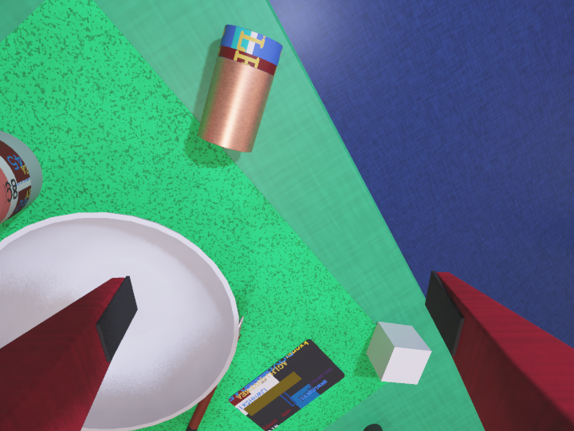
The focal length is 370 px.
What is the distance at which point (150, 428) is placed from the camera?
30.1 cm

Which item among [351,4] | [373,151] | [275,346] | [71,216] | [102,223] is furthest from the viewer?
[373,151]

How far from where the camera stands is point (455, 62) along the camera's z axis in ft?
2.810

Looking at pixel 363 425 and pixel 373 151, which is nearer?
pixel 363 425

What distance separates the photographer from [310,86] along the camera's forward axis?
23.3 cm

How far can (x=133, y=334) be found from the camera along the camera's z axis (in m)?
0.265

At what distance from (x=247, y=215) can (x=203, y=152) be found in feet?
0.169

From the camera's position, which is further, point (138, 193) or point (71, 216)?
point (138, 193)

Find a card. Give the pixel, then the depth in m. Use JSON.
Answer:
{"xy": [287, 385], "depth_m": 0.308}

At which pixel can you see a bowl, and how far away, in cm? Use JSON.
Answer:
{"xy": [166, 323], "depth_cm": 26.6}

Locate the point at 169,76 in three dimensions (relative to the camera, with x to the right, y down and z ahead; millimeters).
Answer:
(-69, -82, 218)

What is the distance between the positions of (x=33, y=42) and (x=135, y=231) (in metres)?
0.116

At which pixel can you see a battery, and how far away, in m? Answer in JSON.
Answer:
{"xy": [239, 88], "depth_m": 0.195}

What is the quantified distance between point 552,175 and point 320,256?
101.4 centimetres

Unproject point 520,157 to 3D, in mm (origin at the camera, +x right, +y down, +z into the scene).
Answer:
(609, -151, 967)

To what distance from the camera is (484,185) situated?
977 millimetres

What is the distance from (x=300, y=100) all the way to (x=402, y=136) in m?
0.723

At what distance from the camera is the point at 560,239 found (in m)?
1.078

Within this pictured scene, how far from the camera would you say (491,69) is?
2.872 feet

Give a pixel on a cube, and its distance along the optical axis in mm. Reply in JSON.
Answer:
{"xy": [398, 353], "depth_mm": 275}

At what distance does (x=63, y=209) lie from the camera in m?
0.232
